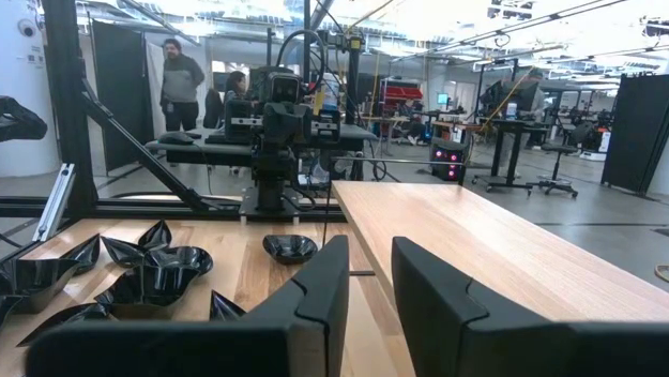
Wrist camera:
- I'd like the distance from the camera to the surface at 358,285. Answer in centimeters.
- 49.7 cm
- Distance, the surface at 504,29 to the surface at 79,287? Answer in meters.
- 5.676 m
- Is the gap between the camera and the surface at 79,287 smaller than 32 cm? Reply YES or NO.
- NO
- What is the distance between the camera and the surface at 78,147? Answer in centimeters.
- 66.0 cm
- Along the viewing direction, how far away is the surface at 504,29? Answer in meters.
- 4.831 m
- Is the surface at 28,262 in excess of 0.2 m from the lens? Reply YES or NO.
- YES
